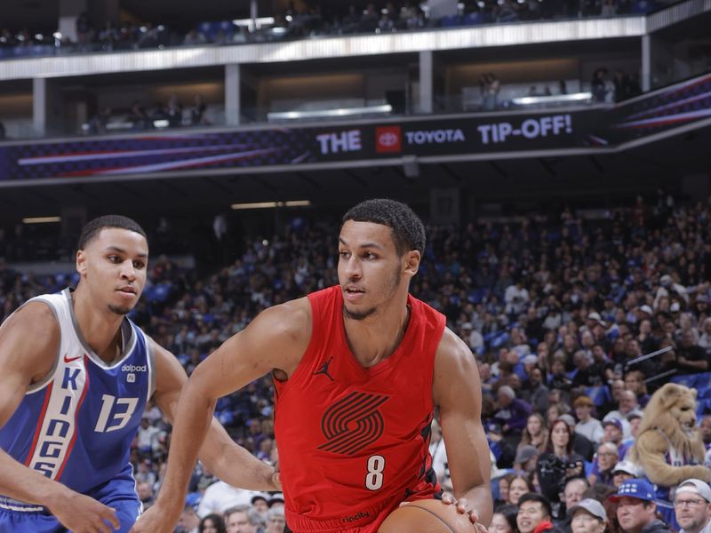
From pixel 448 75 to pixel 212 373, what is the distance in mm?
26463

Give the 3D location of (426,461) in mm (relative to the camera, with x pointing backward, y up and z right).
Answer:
(-4254, -825, 299)

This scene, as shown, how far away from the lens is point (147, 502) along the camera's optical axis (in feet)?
43.0

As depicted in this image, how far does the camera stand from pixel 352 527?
4051 mm

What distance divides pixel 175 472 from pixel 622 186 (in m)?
25.7

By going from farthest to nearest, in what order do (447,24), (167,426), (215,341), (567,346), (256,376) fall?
(447,24)
(215,341)
(167,426)
(567,346)
(256,376)

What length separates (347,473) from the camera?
405 cm

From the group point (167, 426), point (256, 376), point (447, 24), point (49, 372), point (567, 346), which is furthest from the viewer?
point (447, 24)

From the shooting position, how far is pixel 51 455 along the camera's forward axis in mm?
4852

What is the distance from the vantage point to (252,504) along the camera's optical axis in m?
10.2

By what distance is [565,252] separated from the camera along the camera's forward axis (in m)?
20.7

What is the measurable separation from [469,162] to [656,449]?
1811cm

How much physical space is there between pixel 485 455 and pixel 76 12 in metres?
30.5

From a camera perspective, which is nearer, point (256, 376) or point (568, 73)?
point (256, 376)

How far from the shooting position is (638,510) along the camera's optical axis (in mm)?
7094

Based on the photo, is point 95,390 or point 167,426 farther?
point 167,426

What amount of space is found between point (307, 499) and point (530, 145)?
21276 mm

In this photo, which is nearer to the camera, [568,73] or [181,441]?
[181,441]

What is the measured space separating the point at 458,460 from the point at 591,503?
3.42m

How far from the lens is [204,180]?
1131 inches

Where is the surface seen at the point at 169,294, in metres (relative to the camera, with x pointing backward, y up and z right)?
(-25.78, -0.72, -4.77)

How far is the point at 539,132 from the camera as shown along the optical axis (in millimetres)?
24359

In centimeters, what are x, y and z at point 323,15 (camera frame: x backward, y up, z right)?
(-3128, 781, -101)
